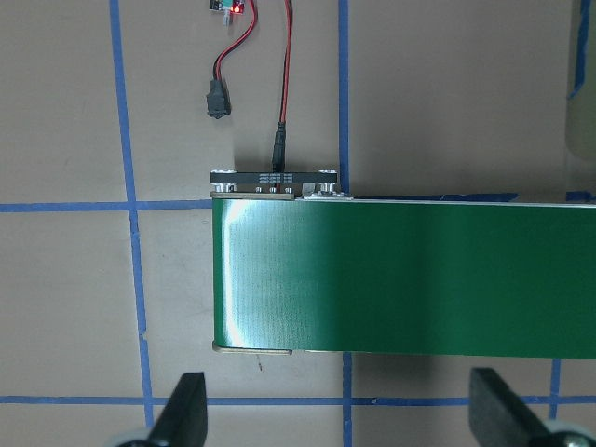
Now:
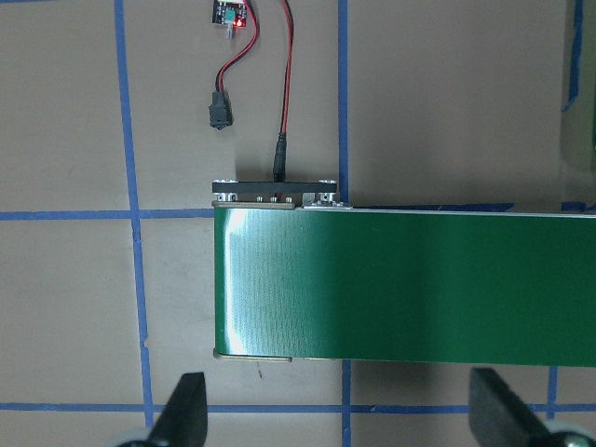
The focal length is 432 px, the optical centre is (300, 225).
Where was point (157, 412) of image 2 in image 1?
[157, 405]
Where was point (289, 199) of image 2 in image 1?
[288, 190]
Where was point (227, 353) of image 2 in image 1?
[227, 345]
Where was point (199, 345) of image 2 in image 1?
[199, 337]
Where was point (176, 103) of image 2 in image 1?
[173, 92]
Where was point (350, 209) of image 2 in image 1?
[351, 199]
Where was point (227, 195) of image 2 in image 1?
[225, 185]
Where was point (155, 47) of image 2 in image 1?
[151, 34]
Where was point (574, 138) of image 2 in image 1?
[579, 126]
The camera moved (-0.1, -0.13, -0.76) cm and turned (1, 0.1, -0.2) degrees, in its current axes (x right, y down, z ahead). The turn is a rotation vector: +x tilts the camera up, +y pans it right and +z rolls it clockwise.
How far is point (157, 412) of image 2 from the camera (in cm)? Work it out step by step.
Match in image 1: (157, 405)
Lens distortion: small
With the camera's turn undone = (157, 405) rotated by (-1, -0.1, 0.2) degrees = (154, 414)
Parallax in x = 154 - 157 = -3 px, too small to triangulate
Depth ≈ 53.0 cm
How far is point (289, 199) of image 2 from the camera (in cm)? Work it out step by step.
Match in image 1: (288, 190)
Lens distortion: small
With the camera's turn undone = (288, 190) rotated by (-1, -0.1, 0.2) degrees = (287, 198)
Parallax in x = 287 - 289 = -2 px, too small to triangulate
Depth ≈ 42.2 cm
